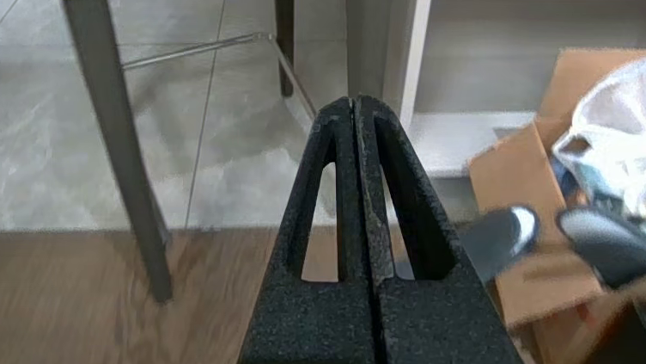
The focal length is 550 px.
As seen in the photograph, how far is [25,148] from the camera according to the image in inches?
42.91

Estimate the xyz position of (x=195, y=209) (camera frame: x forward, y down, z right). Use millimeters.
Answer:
(989, 46, -228)

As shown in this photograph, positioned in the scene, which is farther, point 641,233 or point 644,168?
point 644,168

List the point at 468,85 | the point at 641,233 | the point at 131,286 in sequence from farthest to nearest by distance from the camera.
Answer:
the point at 468,85 → the point at 131,286 → the point at 641,233

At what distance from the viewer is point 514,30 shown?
1096 millimetres

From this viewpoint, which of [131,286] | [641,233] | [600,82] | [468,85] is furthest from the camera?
[468,85]

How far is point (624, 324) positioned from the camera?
630 mm

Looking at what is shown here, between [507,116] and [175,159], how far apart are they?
0.624 meters

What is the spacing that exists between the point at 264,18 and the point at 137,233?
34.68 inches

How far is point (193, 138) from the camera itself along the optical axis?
112.0cm

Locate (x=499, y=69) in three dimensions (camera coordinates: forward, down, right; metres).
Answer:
(1.099, -0.226, 0.351)

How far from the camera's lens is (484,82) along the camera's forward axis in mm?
1077

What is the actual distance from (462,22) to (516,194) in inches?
17.63

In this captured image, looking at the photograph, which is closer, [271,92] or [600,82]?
[600,82]

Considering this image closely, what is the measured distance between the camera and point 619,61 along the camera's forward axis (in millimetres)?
750

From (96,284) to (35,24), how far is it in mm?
883

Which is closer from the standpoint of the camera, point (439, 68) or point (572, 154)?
point (572, 154)

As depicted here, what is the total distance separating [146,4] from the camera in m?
1.494

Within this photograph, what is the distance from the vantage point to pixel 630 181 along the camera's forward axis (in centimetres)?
74.5

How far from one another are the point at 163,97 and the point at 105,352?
0.592 m

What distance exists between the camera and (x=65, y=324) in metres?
0.832

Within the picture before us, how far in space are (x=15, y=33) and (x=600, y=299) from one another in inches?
56.01

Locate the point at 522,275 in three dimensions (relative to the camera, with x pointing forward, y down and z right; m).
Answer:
(0.718, 0.116, 0.251)
